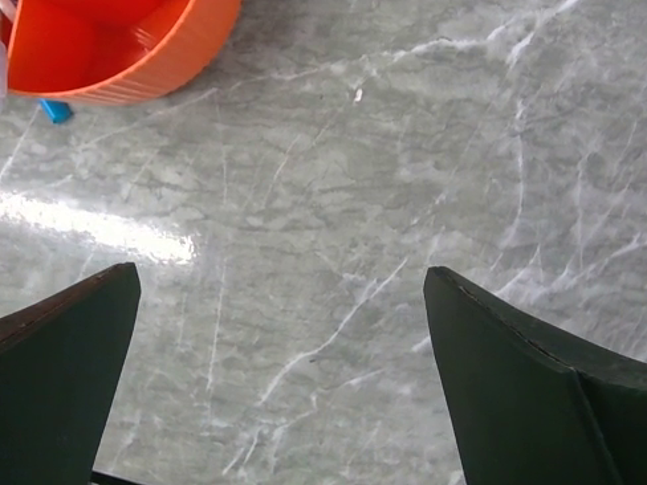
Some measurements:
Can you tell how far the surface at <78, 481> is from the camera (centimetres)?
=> That's 11.2 centimetres.
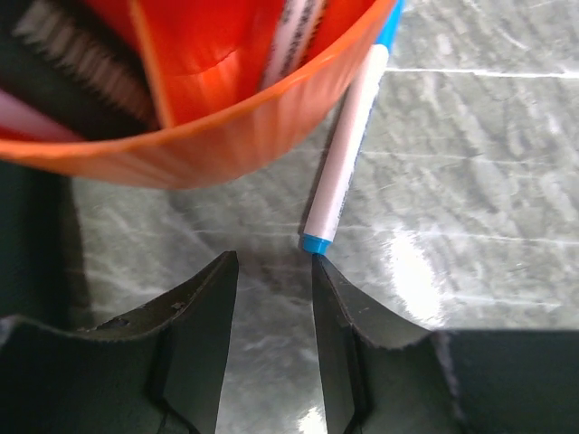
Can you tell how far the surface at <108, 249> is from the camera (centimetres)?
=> That's 15.3 centimetres.
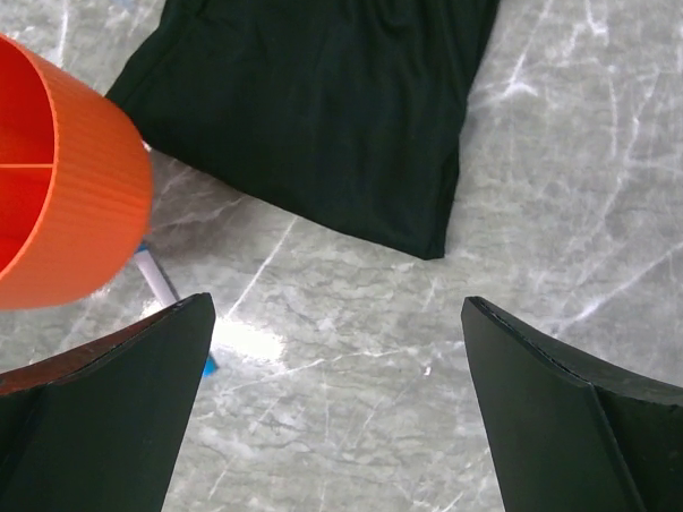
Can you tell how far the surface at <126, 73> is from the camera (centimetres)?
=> That's 34.1 centimetres.
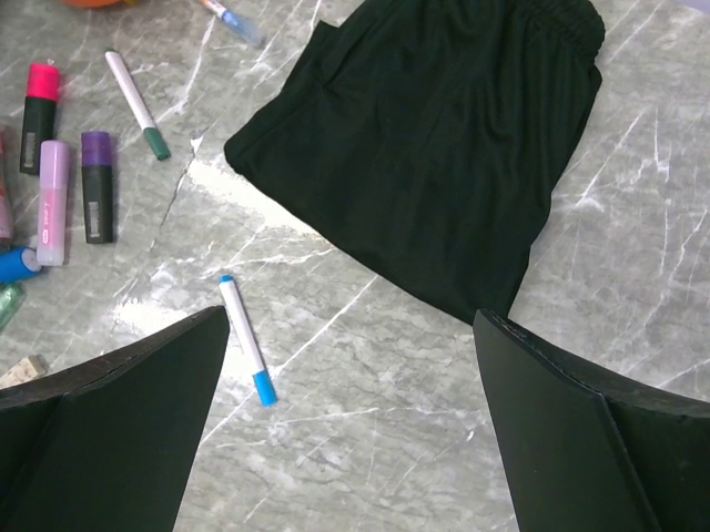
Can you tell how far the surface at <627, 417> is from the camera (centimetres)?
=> That's 6.2 centimetres.
